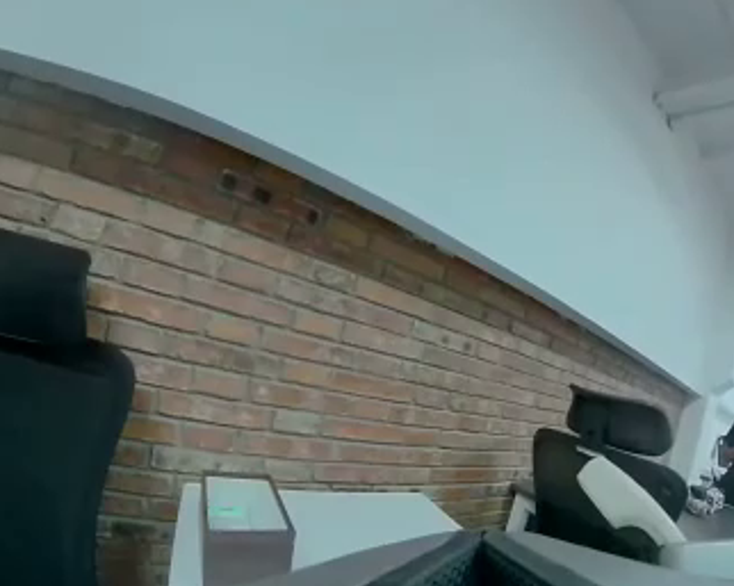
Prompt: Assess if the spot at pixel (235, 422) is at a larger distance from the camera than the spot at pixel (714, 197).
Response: no

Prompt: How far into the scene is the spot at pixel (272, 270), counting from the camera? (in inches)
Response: 31.7 inches

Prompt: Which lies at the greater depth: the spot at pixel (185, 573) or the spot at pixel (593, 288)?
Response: the spot at pixel (593, 288)

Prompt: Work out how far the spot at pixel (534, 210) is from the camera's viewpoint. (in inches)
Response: 37.5 inches

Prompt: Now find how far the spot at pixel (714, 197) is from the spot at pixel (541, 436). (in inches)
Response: 106.9 inches

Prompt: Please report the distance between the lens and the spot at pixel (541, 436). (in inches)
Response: 36.5 inches

